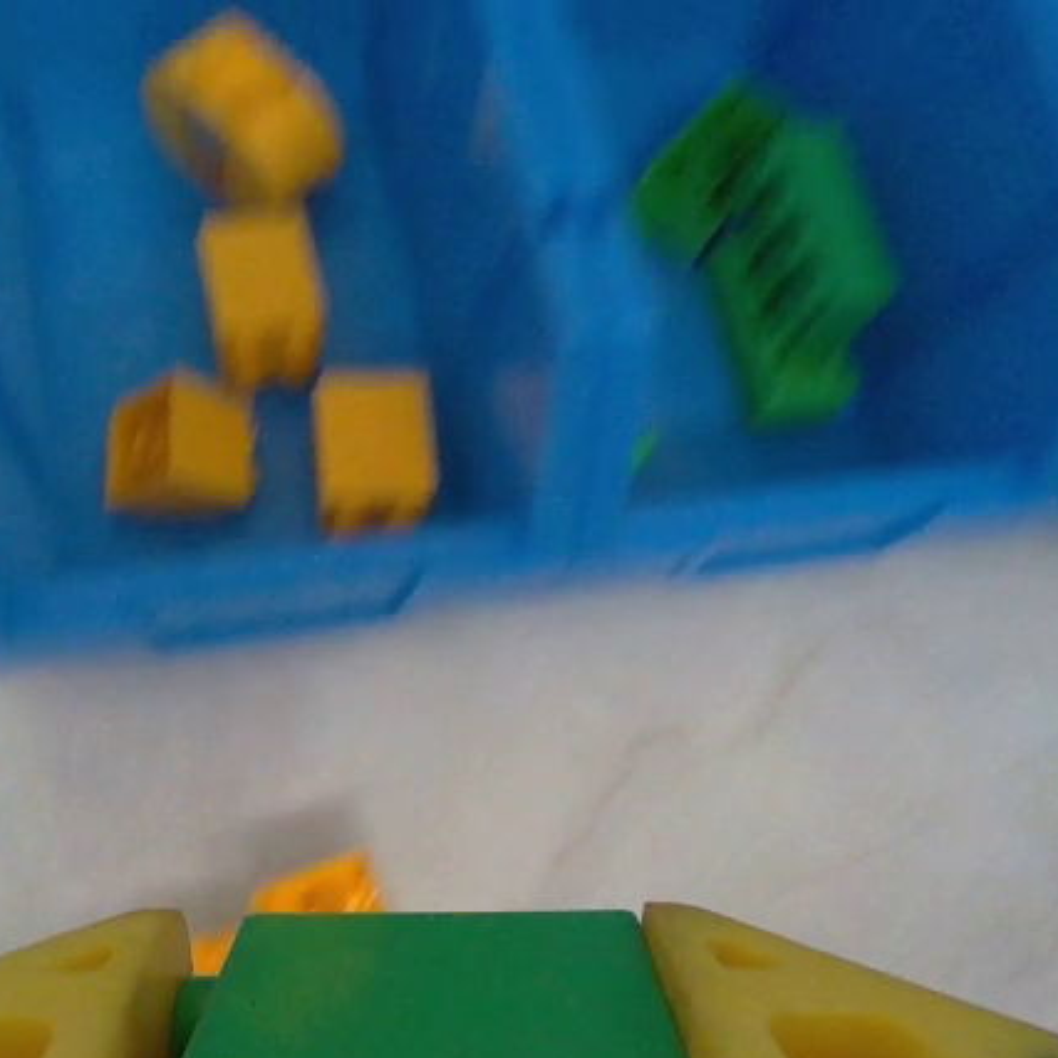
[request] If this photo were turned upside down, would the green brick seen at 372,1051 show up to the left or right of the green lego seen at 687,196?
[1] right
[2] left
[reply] [1]
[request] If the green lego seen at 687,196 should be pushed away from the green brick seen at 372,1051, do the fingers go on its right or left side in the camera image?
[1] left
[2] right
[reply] [1]
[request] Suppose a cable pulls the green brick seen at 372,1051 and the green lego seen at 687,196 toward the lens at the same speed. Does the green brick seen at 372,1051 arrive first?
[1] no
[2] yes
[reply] [2]
